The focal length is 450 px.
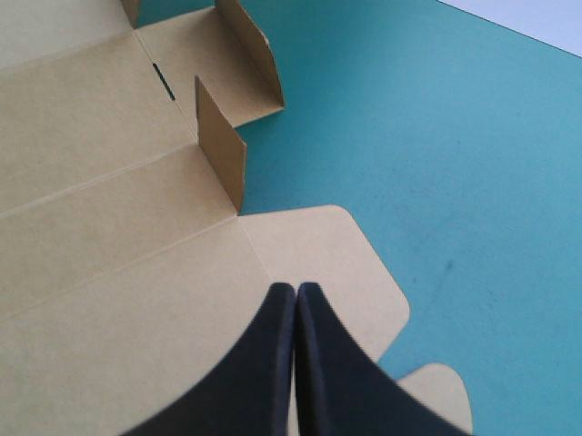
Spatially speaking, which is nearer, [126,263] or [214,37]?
[126,263]

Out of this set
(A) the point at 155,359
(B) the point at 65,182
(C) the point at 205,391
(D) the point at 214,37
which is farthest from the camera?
(D) the point at 214,37

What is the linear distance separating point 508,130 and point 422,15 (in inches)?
7.67

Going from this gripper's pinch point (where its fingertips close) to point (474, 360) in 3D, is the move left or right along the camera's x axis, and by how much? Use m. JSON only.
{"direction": "right", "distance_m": 0.149}

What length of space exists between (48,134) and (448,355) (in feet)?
1.404

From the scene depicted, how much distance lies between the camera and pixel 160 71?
50.6 centimetres

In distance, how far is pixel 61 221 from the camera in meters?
0.411

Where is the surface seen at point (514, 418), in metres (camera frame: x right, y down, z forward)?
(0.173, 0.171, 0.349)

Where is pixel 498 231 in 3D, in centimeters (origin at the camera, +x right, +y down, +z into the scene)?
(19.9, 3.3, 43.1)

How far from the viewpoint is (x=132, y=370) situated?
1.156 feet

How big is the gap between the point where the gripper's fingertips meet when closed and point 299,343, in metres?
0.025

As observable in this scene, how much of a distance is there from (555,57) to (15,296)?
637 millimetres

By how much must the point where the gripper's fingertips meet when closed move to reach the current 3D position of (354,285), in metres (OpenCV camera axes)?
(0.055, 0.046, 0.274)

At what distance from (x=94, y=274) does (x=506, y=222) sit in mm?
382

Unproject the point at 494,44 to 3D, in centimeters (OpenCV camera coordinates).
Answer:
(25.4, -19.1, 56.4)

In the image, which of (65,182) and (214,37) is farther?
(214,37)

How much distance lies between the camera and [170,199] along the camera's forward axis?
428 mm

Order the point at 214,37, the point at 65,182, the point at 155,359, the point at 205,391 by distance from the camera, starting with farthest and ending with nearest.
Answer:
the point at 214,37 → the point at 65,182 → the point at 155,359 → the point at 205,391

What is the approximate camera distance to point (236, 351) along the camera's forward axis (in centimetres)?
8.4

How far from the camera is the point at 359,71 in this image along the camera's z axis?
52.5 centimetres

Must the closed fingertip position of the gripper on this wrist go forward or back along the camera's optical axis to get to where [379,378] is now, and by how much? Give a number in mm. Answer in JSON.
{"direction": "back", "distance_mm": 46}

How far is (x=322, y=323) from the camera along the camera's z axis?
0.312 ft

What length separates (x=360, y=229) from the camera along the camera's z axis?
0.424 meters

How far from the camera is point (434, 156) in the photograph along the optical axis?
47.0 centimetres

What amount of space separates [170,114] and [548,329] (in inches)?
16.15

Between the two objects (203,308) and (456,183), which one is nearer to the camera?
(203,308)

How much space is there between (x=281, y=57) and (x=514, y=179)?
28.8 centimetres
